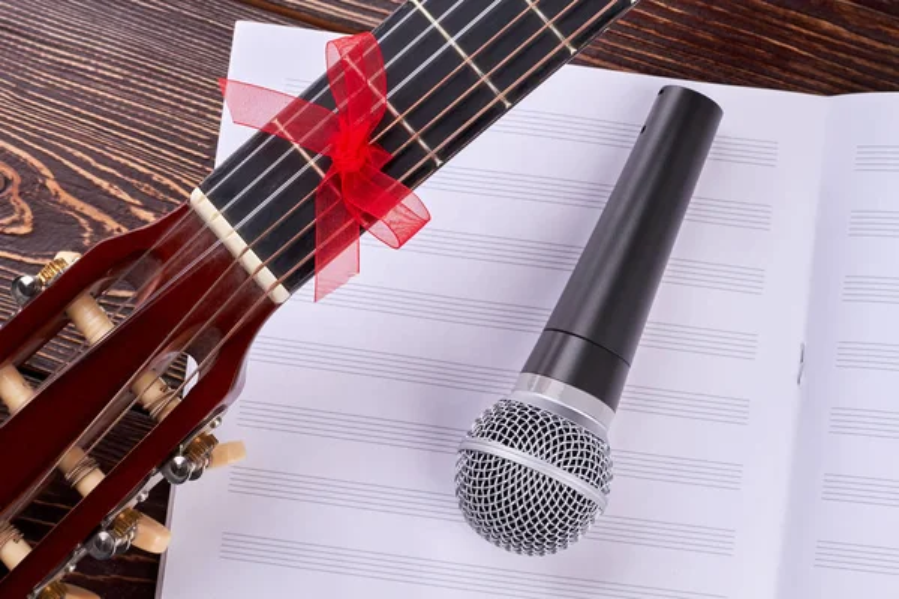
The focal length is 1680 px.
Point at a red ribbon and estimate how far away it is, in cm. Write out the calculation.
Position in the image: (346, 153)
Edge pixels: (328, 42), (358, 270)
Apparent size = √((358 - 328)² + (270 - 42)²) = 230 px
True size ≈ 7.0 cm
Distance from the camera = focal length × true size / apparent size = 1680 × 7.0 / 230 = 51.1 cm
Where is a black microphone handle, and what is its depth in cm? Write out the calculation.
Position in the image: (628, 250)
Edge pixels: (571, 385), (694, 92)
Apparent size = √((694 - 571)² + (385 - 92)²) = 318 px
True size ≈ 10.9 cm
Distance from the camera = focal length × true size / apparent size = 1680 × 10.9 / 318 = 57.6 cm
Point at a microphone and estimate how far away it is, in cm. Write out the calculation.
Position in the image: (586, 351)
Edge pixels: (505, 548), (694, 95)
Apparent size = √((694 - 505)² + (548 - 95)²) = 491 px
True size ≈ 16.3 cm
Distance from the camera = focal length × true size / apparent size = 1680 × 16.3 / 491 = 55.8 cm
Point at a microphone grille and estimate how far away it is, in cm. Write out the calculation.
Position in the image: (531, 478)
Edge pixels: (460, 448), (601, 509)
Apparent size = √((601 - 460)² + (509 - 448)²) = 154 px
True size ≈ 5.0 cm
Distance from the camera = focal length × true size / apparent size = 1680 × 5.0 / 154 = 54.5 cm
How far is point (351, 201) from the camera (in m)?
0.514
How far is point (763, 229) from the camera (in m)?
0.621
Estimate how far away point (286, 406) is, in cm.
60.0
